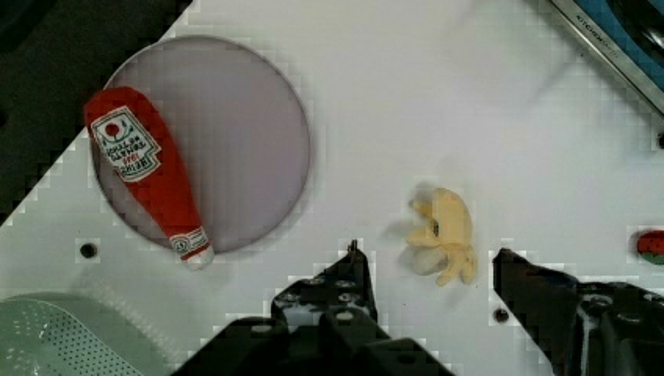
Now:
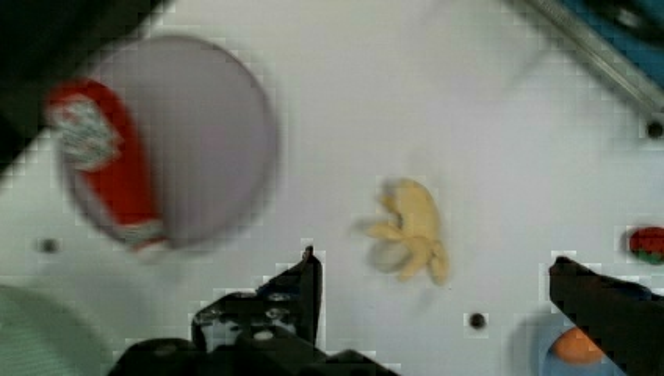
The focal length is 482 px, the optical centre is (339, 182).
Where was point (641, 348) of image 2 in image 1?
on the gripper
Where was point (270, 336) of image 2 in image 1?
on the gripper
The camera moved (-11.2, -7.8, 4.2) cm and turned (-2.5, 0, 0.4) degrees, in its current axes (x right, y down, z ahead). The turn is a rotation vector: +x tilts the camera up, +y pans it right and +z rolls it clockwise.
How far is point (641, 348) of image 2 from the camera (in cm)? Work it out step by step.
In image 1: it moves with the camera, so can't triangulate
Depth by eye ~ 12.1 cm
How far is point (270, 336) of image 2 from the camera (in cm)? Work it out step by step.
In image 1: it moves with the camera, so can't triangulate
Depth by eye ~ 9.9 cm
